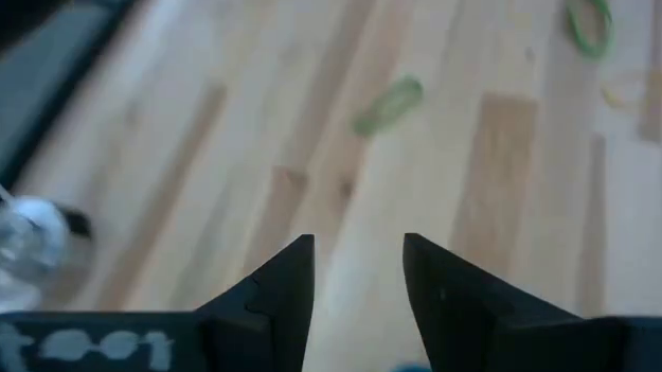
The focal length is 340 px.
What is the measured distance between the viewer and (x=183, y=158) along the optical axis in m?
0.365

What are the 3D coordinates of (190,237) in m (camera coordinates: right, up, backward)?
(-0.135, -0.050, -0.326)

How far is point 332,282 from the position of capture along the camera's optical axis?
0.919 ft

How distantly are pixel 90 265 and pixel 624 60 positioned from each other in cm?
53.2

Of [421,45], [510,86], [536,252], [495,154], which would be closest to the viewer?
[536,252]

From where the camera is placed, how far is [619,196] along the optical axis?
0.842 ft

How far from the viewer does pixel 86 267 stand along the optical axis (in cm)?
33.3

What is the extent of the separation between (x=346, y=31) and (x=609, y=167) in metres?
0.282

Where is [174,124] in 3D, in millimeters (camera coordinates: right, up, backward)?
(-178, 70, -388)

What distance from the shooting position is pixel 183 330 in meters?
0.034

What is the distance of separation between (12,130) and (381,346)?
506 mm

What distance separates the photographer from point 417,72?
1.119ft

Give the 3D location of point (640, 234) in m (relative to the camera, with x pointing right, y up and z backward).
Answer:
(0.223, -0.035, -0.244)

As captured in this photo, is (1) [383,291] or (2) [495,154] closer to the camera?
(1) [383,291]

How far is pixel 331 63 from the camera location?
371 millimetres

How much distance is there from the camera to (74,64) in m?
0.451

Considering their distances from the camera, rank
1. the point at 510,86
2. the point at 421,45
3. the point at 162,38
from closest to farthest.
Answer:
the point at 510,86 → the point at 421,45 → the point at 162,38

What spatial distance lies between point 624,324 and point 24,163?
1.815ft

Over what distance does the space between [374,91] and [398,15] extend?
10.3 cm

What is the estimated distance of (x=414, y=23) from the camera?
366 mm

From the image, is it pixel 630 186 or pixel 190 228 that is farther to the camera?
pixel 190 228

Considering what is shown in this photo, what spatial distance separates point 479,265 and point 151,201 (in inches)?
12.42

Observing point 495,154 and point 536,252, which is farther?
point 495,154
